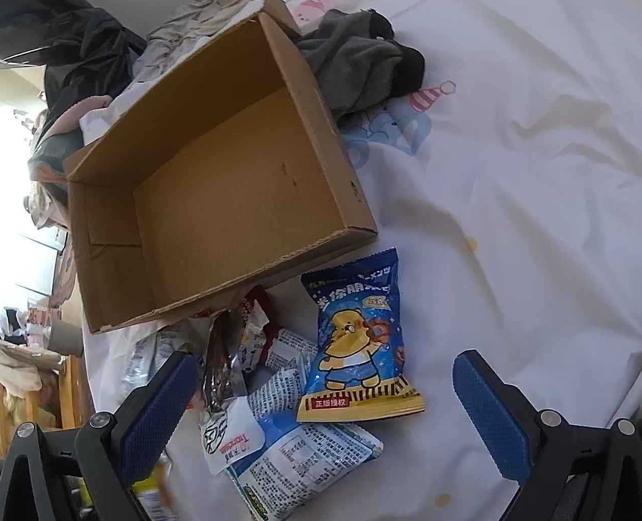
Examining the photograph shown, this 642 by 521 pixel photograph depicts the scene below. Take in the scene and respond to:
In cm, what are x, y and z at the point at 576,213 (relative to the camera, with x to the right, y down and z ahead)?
(17.4, -3.3, 15.8)

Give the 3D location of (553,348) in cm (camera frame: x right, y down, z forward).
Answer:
(14.2, 5.3, 14.6)

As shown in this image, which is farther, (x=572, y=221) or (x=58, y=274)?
(x=58, y=274)

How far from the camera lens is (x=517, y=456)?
0.182ft

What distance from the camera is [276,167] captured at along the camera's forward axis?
0.277 m

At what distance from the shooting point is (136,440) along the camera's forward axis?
2.41 inches

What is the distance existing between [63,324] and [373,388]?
1861 millimetres

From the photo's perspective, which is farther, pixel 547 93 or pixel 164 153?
pixel 164 153

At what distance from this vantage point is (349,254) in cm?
24.1

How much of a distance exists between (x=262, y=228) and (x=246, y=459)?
0.635 ft

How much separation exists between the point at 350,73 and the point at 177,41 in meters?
1.054

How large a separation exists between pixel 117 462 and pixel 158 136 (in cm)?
30.8

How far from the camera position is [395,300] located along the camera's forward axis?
201 mm

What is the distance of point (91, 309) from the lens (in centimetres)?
25.3

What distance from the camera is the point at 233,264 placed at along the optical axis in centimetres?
28.8

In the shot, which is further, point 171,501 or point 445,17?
point 445,17

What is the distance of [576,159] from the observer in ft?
0.550

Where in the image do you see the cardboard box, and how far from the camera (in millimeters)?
(217, 182), 300 millimeters
